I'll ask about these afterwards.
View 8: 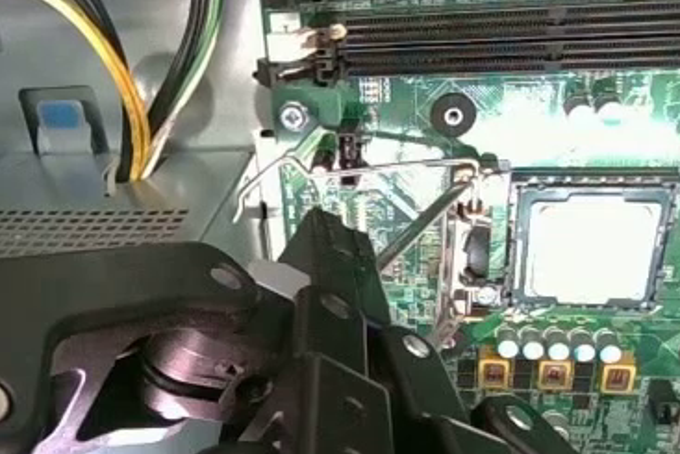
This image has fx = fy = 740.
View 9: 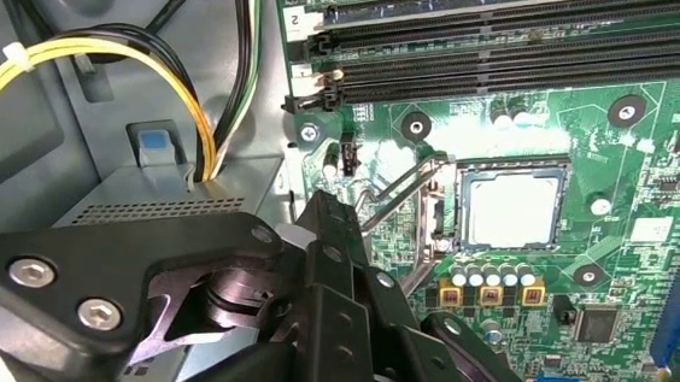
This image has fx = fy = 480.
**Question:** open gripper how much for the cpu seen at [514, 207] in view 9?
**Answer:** about 39 millimetres

